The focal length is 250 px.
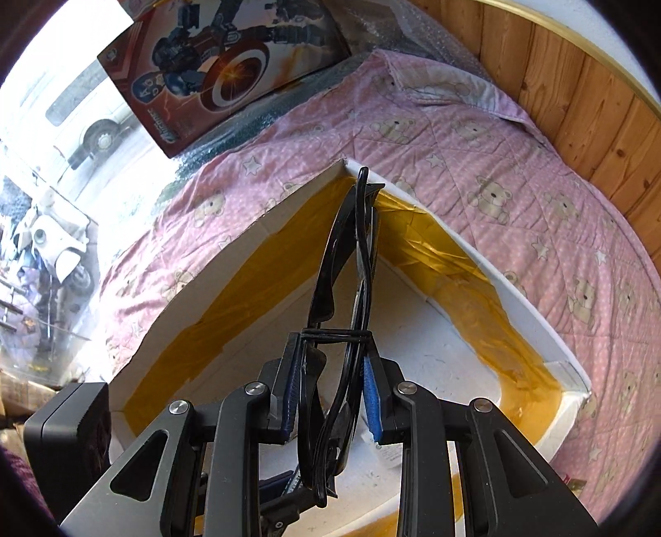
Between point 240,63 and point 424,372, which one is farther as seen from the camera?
point 240,63

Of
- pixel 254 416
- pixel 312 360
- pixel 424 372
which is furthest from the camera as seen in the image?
pixel 424 372

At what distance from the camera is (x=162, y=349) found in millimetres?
165

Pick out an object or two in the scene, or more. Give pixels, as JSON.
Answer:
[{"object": "folded glasses", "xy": [351, 264]}, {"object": "wooden panel", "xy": [583, 84]}]

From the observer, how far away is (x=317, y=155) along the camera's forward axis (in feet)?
1.050

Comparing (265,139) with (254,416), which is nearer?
(254,416)

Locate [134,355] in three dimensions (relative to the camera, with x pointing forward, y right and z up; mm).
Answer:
(139, -140, -59)

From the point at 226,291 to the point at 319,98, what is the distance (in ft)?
1.186

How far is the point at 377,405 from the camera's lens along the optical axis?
7.4cm

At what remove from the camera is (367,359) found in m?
0.100

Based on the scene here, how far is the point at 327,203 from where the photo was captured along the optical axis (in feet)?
0.593

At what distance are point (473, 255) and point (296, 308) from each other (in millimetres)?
177

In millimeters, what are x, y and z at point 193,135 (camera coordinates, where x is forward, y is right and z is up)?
(404, -267, 277)

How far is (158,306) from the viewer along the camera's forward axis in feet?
0.962

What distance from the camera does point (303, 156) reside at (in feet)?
1.054

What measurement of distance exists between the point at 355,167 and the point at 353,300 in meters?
0.131

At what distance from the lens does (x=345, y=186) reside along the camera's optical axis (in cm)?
17.4

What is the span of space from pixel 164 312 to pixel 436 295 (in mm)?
209
